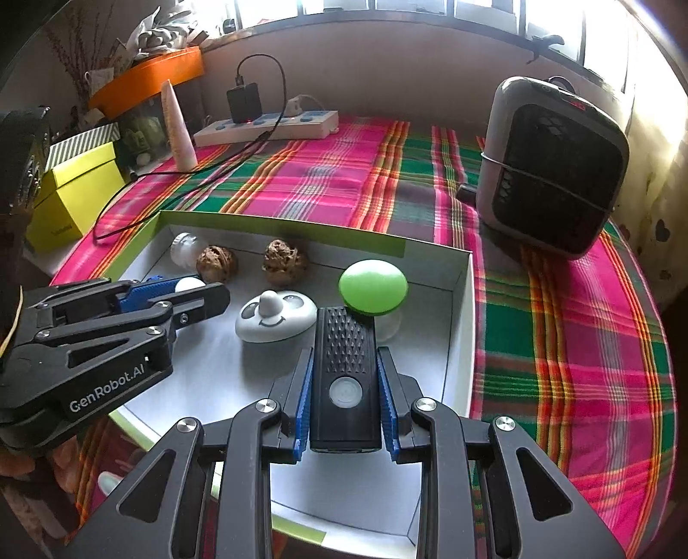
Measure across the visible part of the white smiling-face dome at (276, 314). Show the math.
Actual span ≈ 2.4 cm
Edge pixels: (276, 292), (276, 341)
Span in the image = 341 - 292 = 49 px
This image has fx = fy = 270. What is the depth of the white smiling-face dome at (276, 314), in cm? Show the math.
Depth = focal length · actual span / span in the image = 270 · 2.4 / 49 = 13.2 cm
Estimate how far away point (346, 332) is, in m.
0.114
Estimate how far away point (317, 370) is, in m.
0.103
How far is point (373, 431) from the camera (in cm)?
8.7
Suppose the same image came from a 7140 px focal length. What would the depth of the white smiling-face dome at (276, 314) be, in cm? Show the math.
Depth = focal length · actual span / span in the image = 7140 · 2.4 / 49 = 349.7 cm
